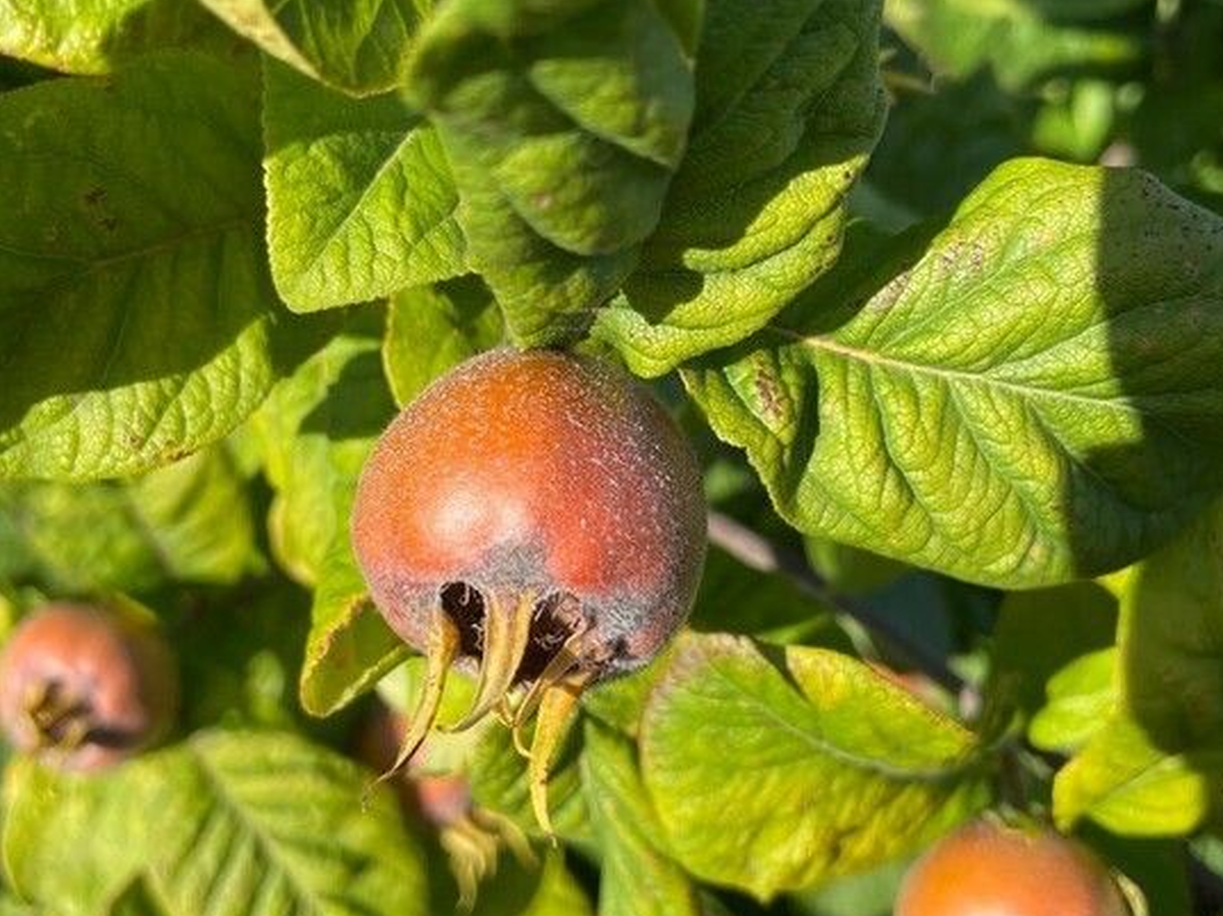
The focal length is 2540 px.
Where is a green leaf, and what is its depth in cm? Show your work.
Position in the image: (795, 764)
Opposite edges: (643, 743), (980, 791)
Apparent size = √((980 − 643)² + (791 − 743)²) = 340 px
Actual size ≈ 5.0 cm
Distance from the camera = focal length × actual size / apparent size = 2540 × 5.0 / 340 = 37.4 cm
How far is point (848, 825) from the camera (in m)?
0.38
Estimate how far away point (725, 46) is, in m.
0.28
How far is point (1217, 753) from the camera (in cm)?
37.3
